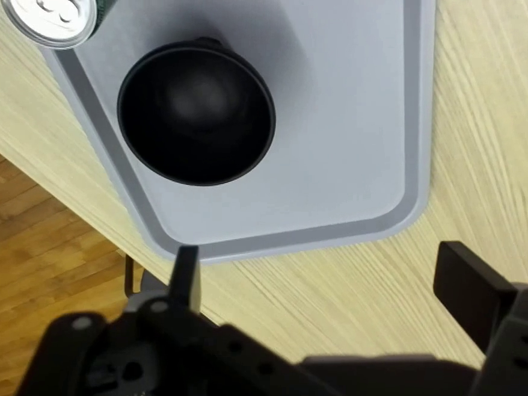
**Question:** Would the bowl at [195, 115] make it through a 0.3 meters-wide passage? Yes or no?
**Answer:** yes

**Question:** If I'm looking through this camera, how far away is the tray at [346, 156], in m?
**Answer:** approx. 0.43 meters

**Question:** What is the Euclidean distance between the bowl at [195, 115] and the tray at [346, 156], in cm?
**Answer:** approx. 15 centimeters

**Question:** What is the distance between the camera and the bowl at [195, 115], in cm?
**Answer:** approx. 38 centimeters

